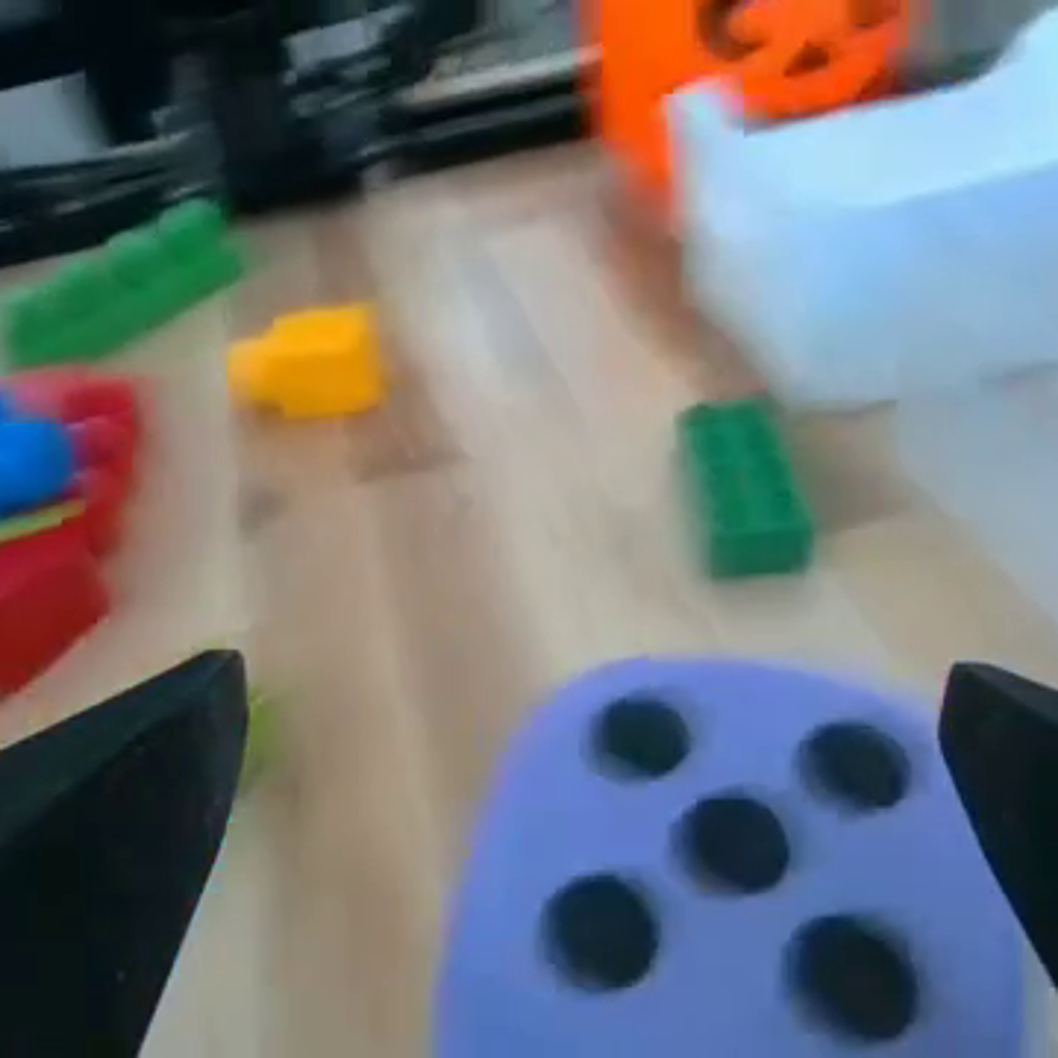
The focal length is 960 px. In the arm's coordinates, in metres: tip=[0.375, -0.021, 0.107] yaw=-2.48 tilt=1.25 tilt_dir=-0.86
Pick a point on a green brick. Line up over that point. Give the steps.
Green brick: at (753, 515)
Spot straight below the gripper: (624, 910)
Offset right in the picture ≈ 0.048 m
Offset up in the picture ≈ 0.150 m
Picture right, in the arm's axes = (cos(yaw), sin(yaw)) = (cos(-2.48), sin(-2.48)) = (-0.789, -0.614)
Picture up, in the arm's axes = (-sin(yaw), cos(yaw)) = (0.614, -0.789)
Move = offset right × picture right + offset up × picture up = 0.048 × (-0.789, -0.614) + 0.150 × (0.614, -0.789) = (0.054, -0.148) m
Target = tip + move = (0.375, -0.021) + (0.054, -0.148) = (0.429, -0.169) m
Length of the move = √(0.054² + (-0.148)²) = 0.158 m
Lined up already (within 0.02 m)? 0.158 ≥ 0.02, so no
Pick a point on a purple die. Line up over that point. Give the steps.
Purple die: at (733, 900)
Spot straight below the gripper: (624, 910)
Offset right in the picture ≈ 0.015 m
Offset up in the picture ≈ 0.000 m
Picture right, in the arm's axes = (cos(yaw), sin(yaw)) = (cos(-2.48), sin(-2.48)) = (-0.789, -0.614)
Picture up, in the arm's axes = (-sin(yaw), cos(yaw)) = (0.614, -0.789)
Move = offset right × picture right + offset up × picture up = 0.015 × (-0.789, -0.614) + 0.000 × (0.614, -0.789) = (-0.012, -0.009) m
Target = tip + move = (0.375, -0.021) + (-0.012, -0.009) = (0.363, -0.030) m
Length of the move = √((-0.012)² + (-0.009)²) = 0.015 m
Lined up already (within 0.02 m)? 0.015 < 0.02, so yes
